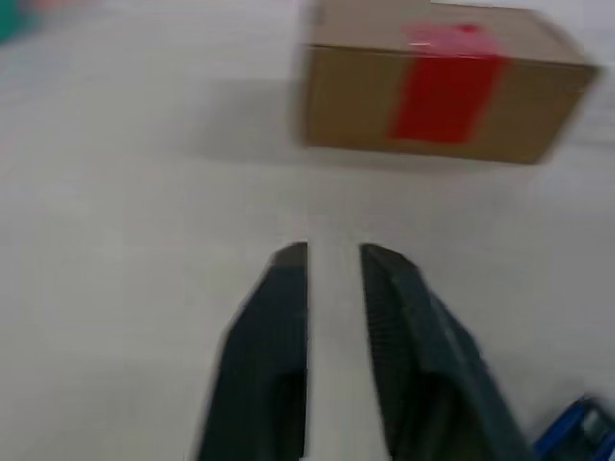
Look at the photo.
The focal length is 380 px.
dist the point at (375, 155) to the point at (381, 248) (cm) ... 12.9
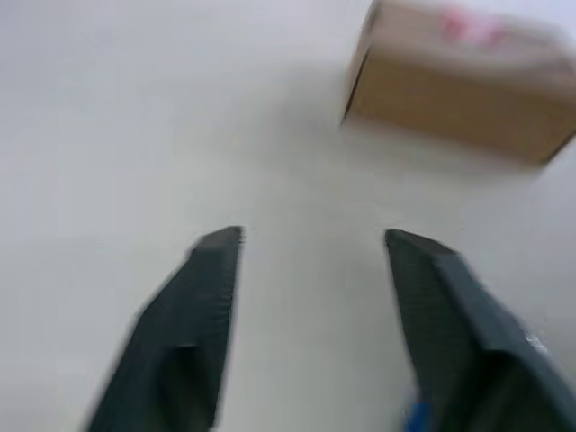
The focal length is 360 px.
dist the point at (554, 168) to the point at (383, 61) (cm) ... 14.0
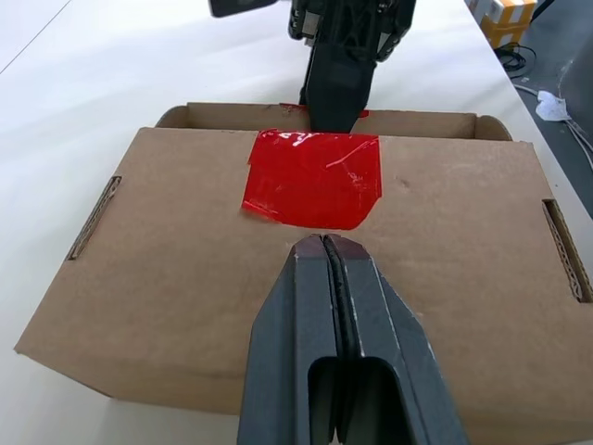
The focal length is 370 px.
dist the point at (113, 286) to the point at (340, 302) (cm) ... 7.0
